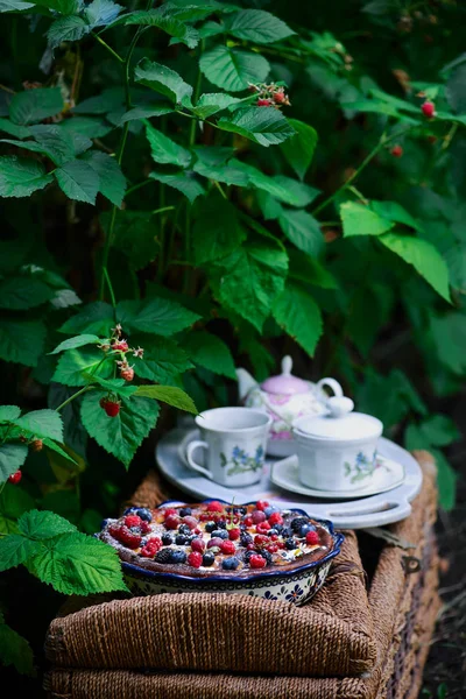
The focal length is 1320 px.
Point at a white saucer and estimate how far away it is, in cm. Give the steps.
Location: (373, 487)
Endpoints: (270, 479), (403, 480)
Apparent size = √((403 - 270)² + (480 - 479)²) = 133 px
True size ≈ 15.4 cm
Distance = focal length · true size / apparent size = 1320 · 15.4 / 133 = 152.8 cm
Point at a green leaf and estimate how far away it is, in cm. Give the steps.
Location: (78, 565)
Endpoints: (32, 558), (120, 572)
Apparent size = √((120 - 32)² + (572 - 558)²) = 89 px
True size ≈ 8.4 cm
Distance = focal length · true size / apparent size = 1320 · 8.4 / 89 = 124.6 cm
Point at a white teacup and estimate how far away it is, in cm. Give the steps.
Location: (231, 445)
Endpoints: (216, 481), (247, 408)
Apparent size = √((247 - 216)² + (481 - 408)²) = 79 px
True size ≈ 9.2 cm
Distance = focal length · true size / apparent size = 1320 · 9.2 / 79 = 153.7 cm
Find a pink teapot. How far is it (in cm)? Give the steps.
Location: (284, 402)
Endpoints: (241, 402), (343, 394)
Apparent size = √((343 - 241)² + (402 - 394)²) = 102 px
True size ≈ 12.4 cm
Distance = focal length · true size / apparent size = 1320 · 12.4 / 102 = 160.5 cm
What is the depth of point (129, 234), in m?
1.55
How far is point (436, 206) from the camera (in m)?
1.89
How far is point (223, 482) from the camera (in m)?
1.52
